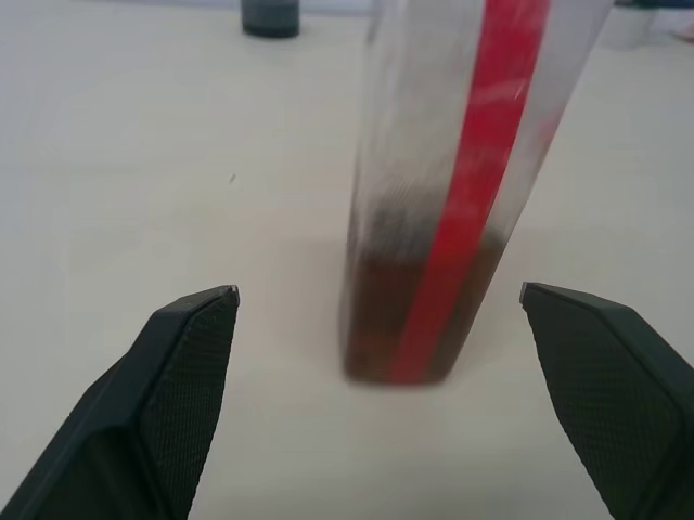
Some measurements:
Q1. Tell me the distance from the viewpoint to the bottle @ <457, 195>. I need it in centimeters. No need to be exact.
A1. 11

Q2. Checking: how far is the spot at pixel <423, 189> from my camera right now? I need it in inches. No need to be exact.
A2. 4

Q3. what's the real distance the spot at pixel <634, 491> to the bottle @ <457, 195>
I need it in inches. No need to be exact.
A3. 3

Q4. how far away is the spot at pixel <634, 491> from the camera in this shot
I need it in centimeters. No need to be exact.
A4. 7

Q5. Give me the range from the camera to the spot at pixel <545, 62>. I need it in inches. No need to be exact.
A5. 4

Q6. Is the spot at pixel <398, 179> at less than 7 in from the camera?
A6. Yes

